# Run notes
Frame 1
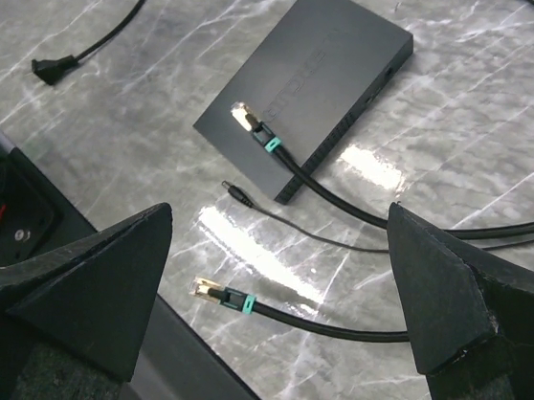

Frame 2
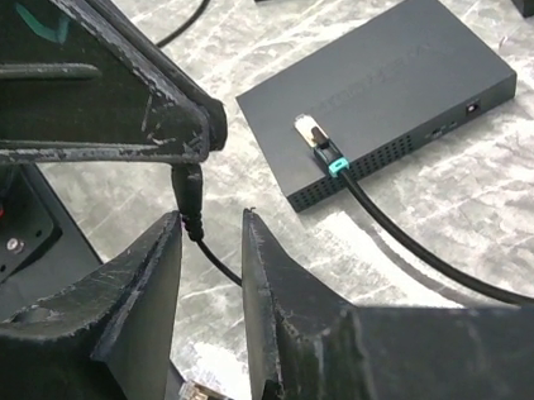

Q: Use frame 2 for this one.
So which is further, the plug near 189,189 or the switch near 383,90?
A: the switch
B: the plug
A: A
